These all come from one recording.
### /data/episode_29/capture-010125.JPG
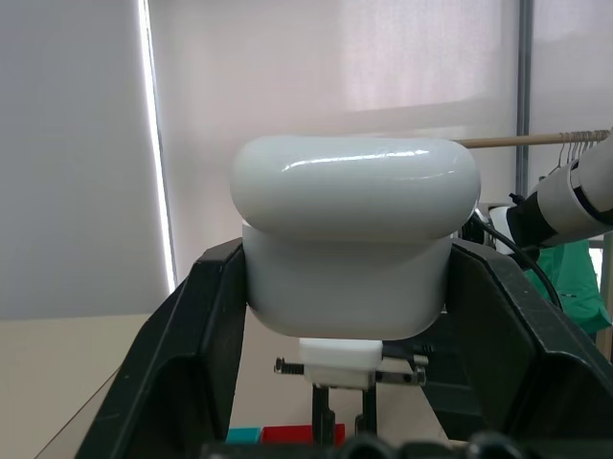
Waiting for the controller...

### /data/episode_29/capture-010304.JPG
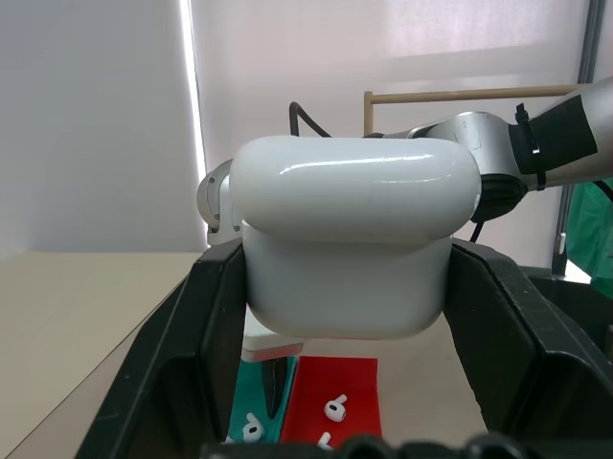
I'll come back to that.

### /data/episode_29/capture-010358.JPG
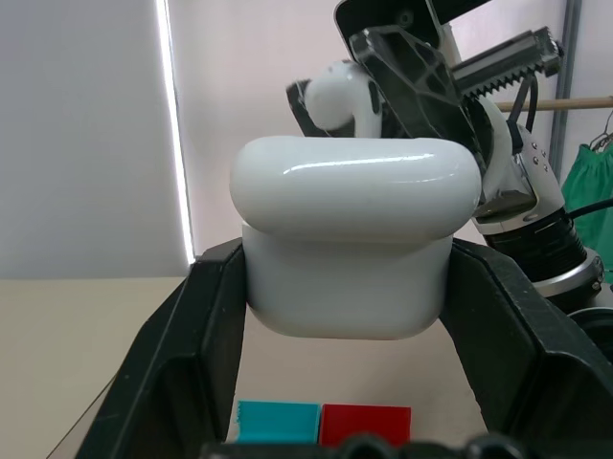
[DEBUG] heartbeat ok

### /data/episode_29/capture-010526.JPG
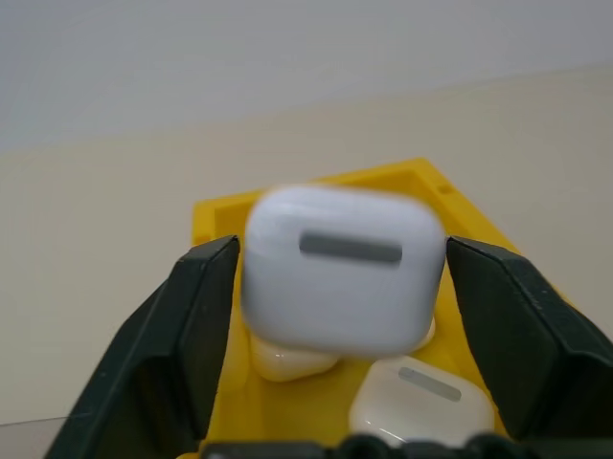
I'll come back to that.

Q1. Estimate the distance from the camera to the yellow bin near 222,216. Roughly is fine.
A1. It's roughly 17 cm from the lens.

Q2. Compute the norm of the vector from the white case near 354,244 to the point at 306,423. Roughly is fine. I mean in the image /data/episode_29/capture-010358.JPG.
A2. That's roughly 26 cm.

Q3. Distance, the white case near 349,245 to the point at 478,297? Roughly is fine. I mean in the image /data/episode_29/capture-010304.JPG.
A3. Roughly 3 cm in a straight line.

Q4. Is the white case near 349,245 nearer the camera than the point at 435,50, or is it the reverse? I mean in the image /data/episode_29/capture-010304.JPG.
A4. That would be the white case near 349,245.

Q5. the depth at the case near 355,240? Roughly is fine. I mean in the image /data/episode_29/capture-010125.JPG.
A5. The depth is 8 cm.

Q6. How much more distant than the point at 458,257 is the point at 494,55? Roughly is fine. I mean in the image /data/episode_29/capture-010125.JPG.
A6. Looks like 89 cm.

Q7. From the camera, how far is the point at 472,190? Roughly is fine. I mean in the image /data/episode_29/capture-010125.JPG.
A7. 7 cm.

